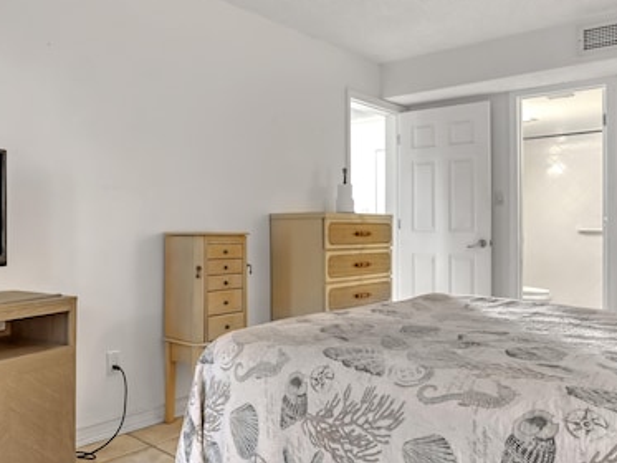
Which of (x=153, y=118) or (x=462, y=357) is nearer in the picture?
(x=462, y=357)

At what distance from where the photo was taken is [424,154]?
16.0 ft

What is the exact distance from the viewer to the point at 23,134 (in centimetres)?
245

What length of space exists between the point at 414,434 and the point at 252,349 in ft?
1.78

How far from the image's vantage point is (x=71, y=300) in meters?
2.19

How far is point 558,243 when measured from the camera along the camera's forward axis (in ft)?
19.6

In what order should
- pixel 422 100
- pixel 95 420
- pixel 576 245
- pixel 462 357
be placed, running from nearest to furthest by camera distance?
pixel 462 357
pixel 95 420
pixel 422 100
pixel 576 245

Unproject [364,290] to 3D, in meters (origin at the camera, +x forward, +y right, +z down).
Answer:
(3.85, 0.37, 0.40)

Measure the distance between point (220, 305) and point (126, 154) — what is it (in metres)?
0.94

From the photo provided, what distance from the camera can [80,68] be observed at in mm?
2661

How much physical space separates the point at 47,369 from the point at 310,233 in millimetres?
1834

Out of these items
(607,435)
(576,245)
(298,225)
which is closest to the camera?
(607,435)

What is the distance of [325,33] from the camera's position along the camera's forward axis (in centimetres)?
406

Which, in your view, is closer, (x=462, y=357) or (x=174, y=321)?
(x=462, y=357)

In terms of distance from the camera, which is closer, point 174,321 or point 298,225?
point 174,321

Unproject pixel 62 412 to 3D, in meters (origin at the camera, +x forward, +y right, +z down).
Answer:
(2.14, -0.96, 0.70)

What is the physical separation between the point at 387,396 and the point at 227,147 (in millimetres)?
2388

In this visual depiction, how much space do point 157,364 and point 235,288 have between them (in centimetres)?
60

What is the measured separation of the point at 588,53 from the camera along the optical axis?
12.5 feet

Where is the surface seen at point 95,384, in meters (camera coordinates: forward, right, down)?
(2.75, -1.07, 0.76)

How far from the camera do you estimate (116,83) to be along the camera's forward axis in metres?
2.83

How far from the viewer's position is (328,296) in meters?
3.49

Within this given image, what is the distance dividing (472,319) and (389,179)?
3.15 metres
